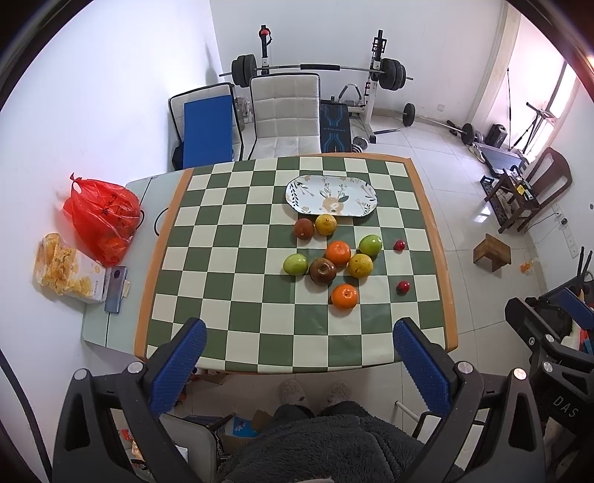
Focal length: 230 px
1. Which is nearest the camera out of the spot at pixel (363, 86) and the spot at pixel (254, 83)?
The spot at pixel (254, 83)
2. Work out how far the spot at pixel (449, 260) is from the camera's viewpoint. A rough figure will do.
1362 mm
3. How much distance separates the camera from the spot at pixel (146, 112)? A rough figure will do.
817 mm
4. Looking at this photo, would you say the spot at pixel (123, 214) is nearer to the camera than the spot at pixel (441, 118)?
Yes
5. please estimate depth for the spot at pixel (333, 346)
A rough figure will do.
492 mm
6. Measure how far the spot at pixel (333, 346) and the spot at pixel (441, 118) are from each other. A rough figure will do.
3076 mm
